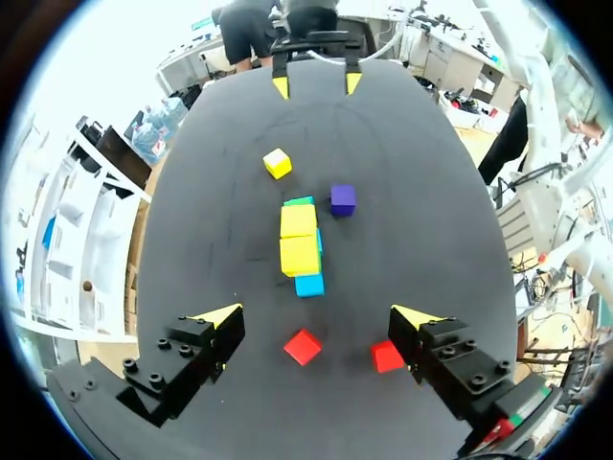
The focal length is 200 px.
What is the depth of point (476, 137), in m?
1.336
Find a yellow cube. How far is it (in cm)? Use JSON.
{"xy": [278, 162], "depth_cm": 28.4}
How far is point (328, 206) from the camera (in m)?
0.287
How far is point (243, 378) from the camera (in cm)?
20.9
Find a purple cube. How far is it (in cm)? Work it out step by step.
Pixel: (343, 194)
Opposite edges: (331, 200), (355, 200)
Span in the image = 355 − 331 = 24 px
Physical span ≈ 3.1 cm
Depth = focal length × physical span / span in the image = 200 × 3.1 / 24 = 25.8 cm
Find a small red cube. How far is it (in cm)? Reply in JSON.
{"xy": [303, 347], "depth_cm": 19.8}
